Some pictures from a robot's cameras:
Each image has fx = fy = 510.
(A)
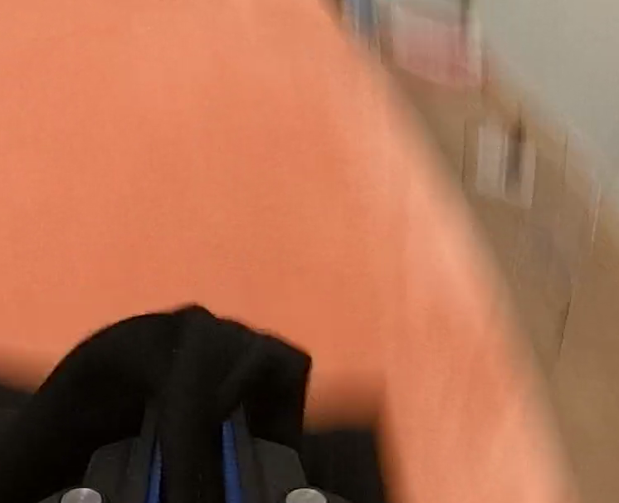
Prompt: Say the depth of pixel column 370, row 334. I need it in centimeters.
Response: 22.3

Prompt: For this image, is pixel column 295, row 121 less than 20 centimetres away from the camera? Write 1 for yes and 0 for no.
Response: 0

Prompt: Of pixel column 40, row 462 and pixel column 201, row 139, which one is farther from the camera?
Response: pixel column 201, row 139

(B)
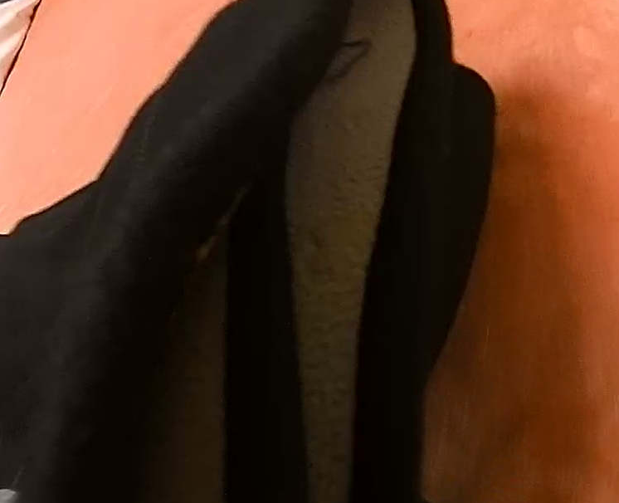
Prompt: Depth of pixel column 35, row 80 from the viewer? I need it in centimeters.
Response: 63.7

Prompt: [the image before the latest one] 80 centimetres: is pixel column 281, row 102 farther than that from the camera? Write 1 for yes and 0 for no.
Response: 0

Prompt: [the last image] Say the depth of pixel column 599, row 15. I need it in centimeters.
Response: 11.8

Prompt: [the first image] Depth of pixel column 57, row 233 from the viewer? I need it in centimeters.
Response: 25.3

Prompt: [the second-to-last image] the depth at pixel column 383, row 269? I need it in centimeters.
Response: 25.8

